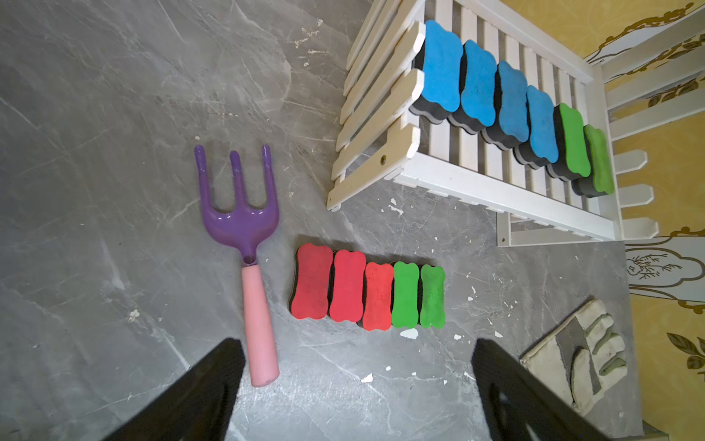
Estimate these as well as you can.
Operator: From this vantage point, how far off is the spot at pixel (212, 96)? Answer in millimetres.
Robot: The spot at pixel (212, 96) sits about 268 mm away.
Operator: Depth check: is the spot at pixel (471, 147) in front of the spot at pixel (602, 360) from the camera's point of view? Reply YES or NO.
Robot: YES.
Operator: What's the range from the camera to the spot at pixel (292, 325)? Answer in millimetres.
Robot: It's roughly 260 mm from the lens.
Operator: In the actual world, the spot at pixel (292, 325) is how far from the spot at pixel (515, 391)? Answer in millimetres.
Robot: About 230 mm apart.
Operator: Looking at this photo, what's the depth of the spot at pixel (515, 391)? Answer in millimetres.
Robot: About 69 mm from the camera.
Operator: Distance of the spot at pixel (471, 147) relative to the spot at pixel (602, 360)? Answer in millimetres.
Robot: About 506 mm apart.
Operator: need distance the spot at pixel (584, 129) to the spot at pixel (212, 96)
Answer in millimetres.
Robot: Roughly 401 mm.
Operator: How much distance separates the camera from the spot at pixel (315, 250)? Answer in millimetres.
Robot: Roughly 265 mm.
